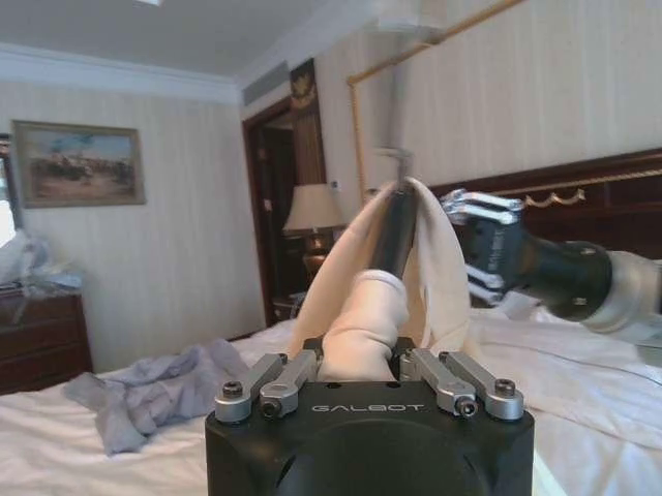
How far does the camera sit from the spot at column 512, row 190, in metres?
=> 1.908
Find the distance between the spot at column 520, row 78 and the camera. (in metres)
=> 1.860
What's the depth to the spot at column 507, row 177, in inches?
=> 75.4
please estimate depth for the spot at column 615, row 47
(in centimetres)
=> 158.2
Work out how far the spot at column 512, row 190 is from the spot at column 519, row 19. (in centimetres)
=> 77.1
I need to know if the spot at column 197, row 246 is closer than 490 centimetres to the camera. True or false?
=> True.
